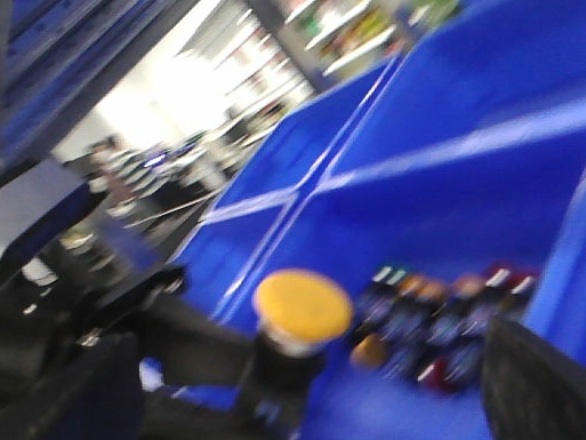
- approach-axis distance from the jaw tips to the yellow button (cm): 9.2
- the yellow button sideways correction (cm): left: 0.4
